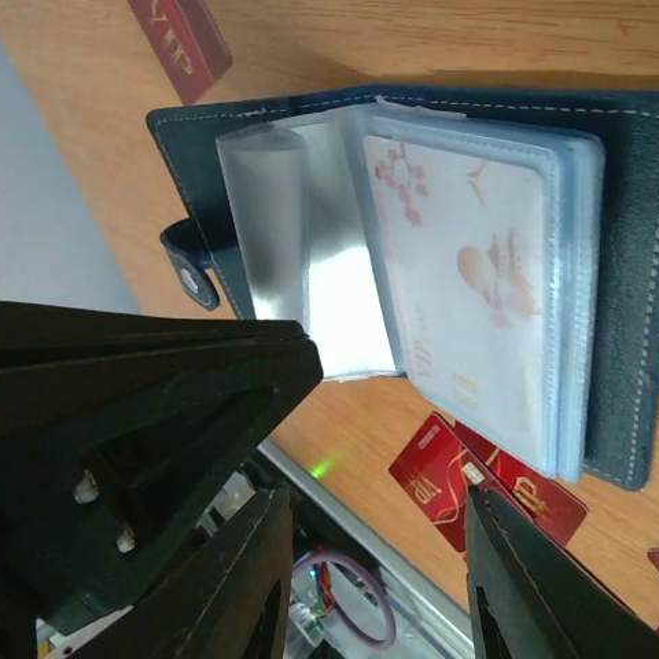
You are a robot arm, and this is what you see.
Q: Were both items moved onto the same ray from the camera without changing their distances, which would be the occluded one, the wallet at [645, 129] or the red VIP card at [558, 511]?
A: The red VIP card.
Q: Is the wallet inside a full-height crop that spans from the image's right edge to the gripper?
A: Yes.
